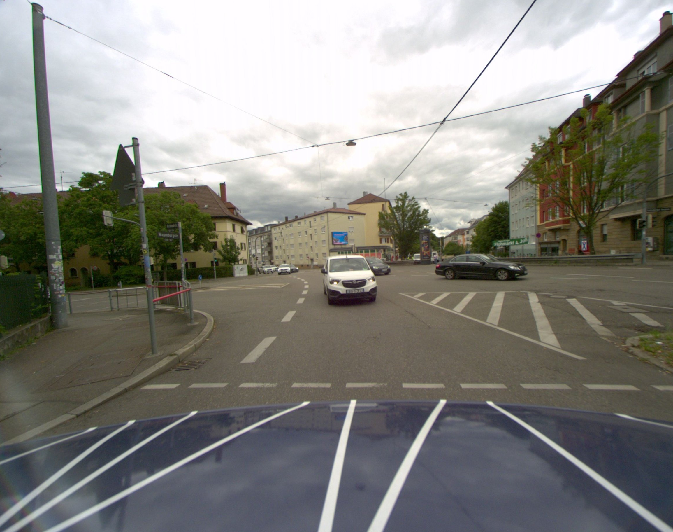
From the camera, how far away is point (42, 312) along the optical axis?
801cm

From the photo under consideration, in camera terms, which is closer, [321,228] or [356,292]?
[356,292]

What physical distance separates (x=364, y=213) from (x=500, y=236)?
104 ft

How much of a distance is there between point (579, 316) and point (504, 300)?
262cm

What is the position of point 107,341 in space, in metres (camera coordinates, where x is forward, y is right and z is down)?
(6.81, -5.50, 1.83)

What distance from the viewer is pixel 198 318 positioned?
938 cm

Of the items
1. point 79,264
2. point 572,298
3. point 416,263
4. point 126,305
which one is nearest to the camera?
point 572,298

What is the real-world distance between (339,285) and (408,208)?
3336 centimetres

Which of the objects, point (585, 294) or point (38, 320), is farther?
point (585, 294)

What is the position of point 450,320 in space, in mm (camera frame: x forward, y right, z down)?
(6856, 3044, 1449)

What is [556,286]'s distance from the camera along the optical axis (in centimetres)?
1093

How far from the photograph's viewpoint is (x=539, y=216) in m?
39.8

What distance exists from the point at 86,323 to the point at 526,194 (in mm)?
56197

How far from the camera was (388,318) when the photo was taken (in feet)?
25.0

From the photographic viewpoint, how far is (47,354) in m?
6.03

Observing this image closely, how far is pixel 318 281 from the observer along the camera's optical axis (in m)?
20.8

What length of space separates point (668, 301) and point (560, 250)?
111 ft

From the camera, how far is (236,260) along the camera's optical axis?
39.3m

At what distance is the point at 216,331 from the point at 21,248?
42.3 meters

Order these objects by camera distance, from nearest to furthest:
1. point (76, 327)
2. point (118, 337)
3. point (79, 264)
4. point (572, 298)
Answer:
1. point (118, 337)
2. point (572, 298)
3. point (76, 327)
4. point (79, 264)

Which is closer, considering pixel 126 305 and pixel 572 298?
pixel 572 298

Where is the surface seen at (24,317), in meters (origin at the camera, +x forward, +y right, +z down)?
(7.04, -7.59, 1.26)

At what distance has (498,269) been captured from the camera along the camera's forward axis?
42.9ft
